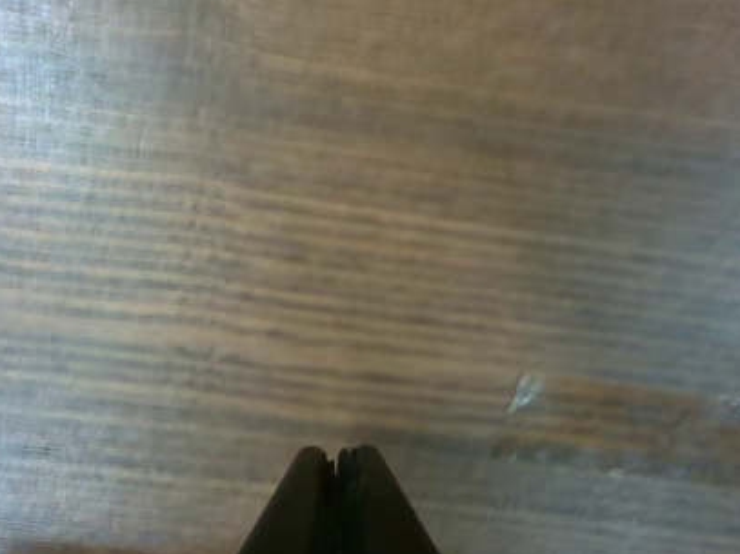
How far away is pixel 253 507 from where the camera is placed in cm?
11.4

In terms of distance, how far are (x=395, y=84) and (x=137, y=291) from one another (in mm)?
58

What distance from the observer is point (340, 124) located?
0.101 m

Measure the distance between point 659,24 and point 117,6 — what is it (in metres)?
0.091

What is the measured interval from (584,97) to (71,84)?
0.087m

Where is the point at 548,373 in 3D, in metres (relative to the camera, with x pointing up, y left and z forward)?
(-0.018, -0.033, 0.112)

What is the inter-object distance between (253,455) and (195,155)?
57 mm

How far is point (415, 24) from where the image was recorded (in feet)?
0.322

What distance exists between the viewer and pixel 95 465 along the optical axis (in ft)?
0.362

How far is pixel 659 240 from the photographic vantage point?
108mm

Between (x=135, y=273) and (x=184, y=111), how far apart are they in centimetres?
3.0

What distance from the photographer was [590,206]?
0.106 meters

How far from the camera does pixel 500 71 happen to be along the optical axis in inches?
3.96

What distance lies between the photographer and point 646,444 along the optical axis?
4.56 inches

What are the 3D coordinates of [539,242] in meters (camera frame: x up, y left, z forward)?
(0.006, -0.030, 0.107)

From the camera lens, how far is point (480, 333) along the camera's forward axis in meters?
0.109

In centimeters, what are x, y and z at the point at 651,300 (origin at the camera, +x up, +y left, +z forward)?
(-0.4, -5.2, 11.0)

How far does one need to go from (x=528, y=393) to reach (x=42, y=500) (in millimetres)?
95
